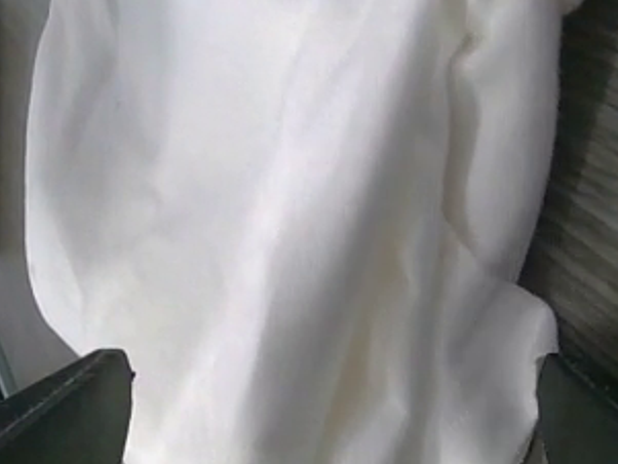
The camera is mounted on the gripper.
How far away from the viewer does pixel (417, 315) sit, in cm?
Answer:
14.6 centimeters
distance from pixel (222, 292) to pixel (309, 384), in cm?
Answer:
4.9 centimeters
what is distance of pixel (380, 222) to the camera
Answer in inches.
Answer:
5.5 inches
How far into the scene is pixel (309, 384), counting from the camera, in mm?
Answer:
150 millimeters
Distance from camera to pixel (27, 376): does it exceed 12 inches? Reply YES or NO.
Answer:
YES
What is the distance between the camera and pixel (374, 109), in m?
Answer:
0.135 meters
